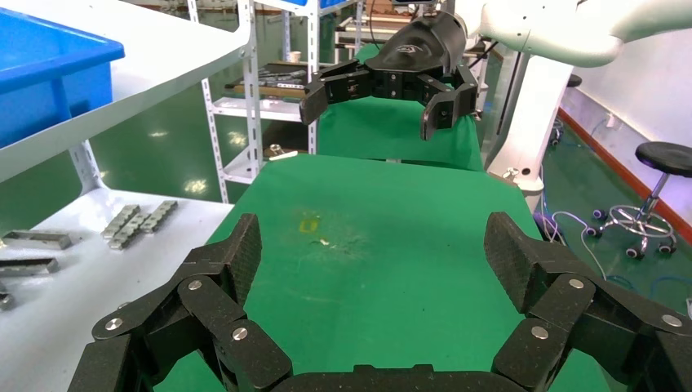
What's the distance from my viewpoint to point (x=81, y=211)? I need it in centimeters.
Point (x=81, y=211) sits about 76.3 centimeters away.
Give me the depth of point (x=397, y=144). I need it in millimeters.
1280 millimeters or so.
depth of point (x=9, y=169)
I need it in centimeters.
Estimated at 27.8 centimeters.
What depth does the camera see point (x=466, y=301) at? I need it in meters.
It's roughly 0.513 meters from the lens.
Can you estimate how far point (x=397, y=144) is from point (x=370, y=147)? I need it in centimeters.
About 10.0 centimeters.
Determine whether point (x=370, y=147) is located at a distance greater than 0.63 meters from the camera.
Yes
